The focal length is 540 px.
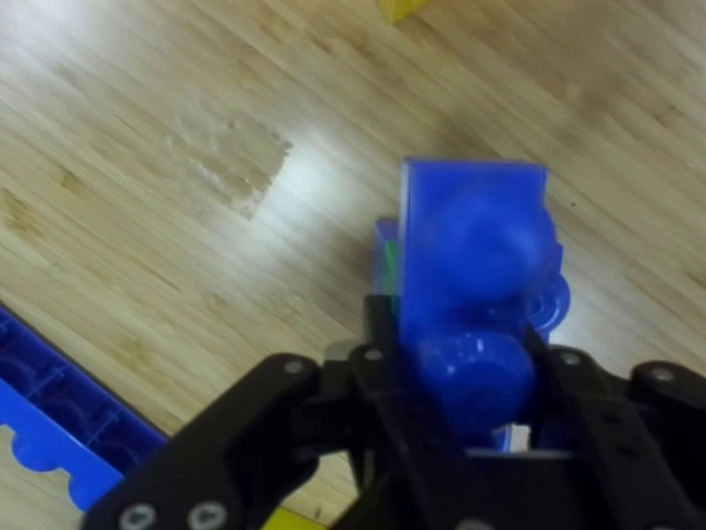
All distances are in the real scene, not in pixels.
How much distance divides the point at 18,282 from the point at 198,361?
0.089 metres

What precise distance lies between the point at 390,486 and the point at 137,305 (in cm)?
19.0

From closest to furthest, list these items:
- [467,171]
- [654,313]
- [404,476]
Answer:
[404,476]
[467,171]
[654,313]

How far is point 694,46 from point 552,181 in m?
0.070

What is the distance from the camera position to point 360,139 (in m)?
0.222

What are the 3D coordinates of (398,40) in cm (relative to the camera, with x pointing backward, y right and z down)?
(-21.2, 1.8, -8.8)

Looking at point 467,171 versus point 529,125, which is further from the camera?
point 529,125

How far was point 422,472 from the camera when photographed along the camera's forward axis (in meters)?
0.081

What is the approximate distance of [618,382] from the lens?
127mm

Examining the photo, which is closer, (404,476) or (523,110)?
(404,476)

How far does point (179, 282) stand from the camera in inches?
9.51

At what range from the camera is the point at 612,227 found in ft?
0.738

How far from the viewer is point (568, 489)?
89mm

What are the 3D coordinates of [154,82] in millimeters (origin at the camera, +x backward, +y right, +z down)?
(-221, -81, -75)

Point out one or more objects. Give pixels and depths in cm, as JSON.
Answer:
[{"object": "long blue brick", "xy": [25, 397], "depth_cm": 22.3}, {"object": "blue top brick", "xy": [478, 220], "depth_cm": 10.8}]

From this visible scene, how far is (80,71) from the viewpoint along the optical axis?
0.221 meters

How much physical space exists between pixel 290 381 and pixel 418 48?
15.3cm

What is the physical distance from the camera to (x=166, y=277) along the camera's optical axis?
24.1 cm
